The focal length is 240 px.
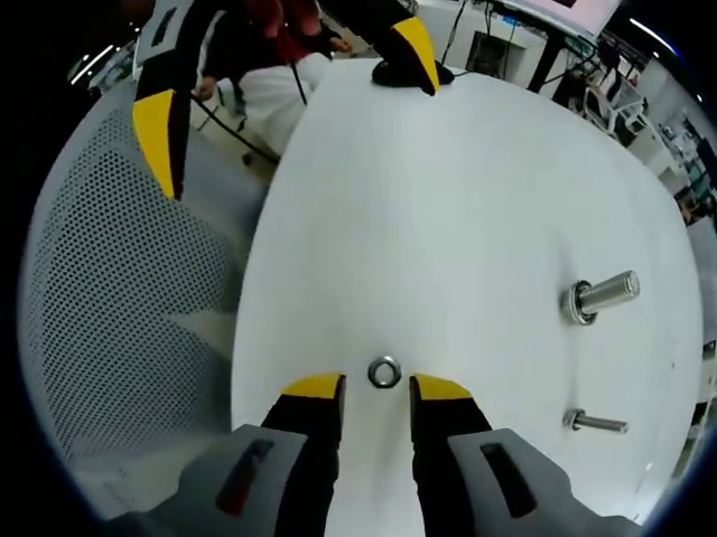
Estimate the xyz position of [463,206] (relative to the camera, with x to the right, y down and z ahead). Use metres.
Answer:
(0.074, -0.052, 0.168)

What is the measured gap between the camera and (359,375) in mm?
133

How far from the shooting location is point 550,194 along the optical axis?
17.4 cm

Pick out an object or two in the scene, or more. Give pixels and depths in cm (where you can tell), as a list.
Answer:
- small washer (385, 371): 13.3 cm
- mesh chair (112, 313)

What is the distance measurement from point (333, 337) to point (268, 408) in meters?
0.066

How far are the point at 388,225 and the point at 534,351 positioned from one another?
0.461 ft

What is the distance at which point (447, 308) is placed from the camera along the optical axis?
14.4 centimetres

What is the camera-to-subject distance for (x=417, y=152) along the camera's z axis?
7.33 inches

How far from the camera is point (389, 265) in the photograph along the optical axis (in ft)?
0.504

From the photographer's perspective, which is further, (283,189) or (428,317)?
(283,189)

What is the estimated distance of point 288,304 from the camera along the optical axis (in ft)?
0.483

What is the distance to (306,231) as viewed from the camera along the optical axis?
164mm

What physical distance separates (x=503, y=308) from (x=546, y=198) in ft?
0.417

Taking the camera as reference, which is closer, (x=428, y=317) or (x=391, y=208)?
(x=428, y=317)

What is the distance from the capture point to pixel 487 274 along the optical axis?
0.150 metres

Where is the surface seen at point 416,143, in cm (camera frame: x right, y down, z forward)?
(4.4, -11.9, 19.0)

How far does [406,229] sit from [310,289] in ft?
0.249
